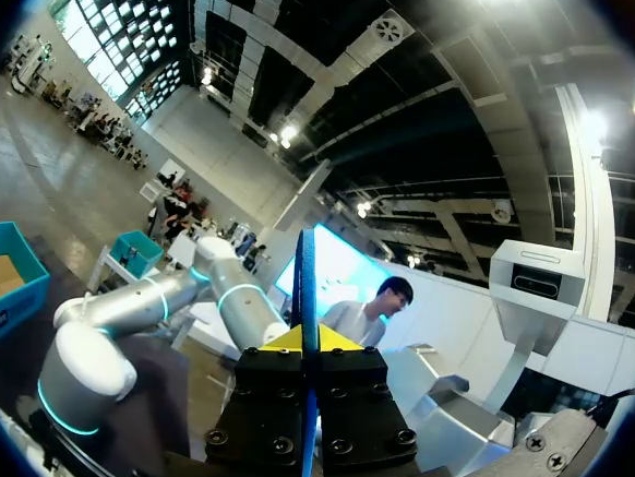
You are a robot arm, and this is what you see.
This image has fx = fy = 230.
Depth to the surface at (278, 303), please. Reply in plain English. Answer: Approximately 3.63 m.
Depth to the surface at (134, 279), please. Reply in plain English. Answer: Approximately 1.10 m.
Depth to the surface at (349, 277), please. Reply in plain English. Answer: Approximately 1.93 m.
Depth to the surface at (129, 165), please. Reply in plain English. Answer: Approximately 5.25 m.
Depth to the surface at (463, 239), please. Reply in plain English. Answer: Approximately 5.21 m.
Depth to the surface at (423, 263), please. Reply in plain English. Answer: Approximately 6.89 m.
